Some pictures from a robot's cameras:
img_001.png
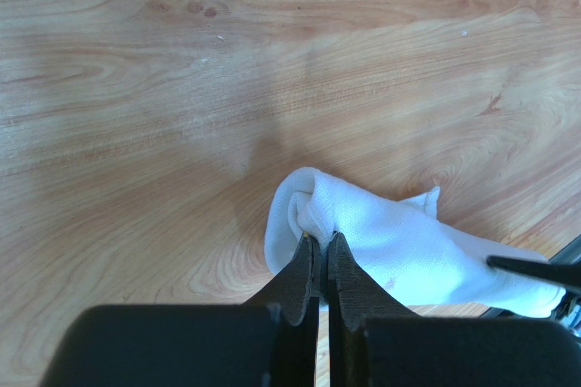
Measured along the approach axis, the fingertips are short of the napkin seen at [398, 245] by 1 cm.
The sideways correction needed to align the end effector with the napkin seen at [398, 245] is 4 cm right.
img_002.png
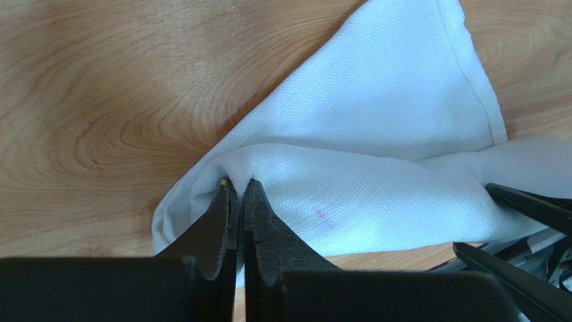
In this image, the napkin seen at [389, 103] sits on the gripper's right.
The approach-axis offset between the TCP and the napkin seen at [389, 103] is 5 cm.
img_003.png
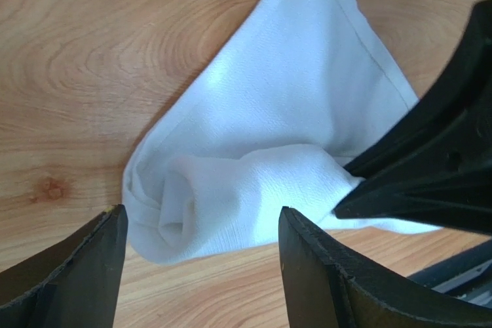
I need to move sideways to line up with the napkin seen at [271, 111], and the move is 4 cm right.
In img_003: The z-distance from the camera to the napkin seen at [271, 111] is 22 cm.
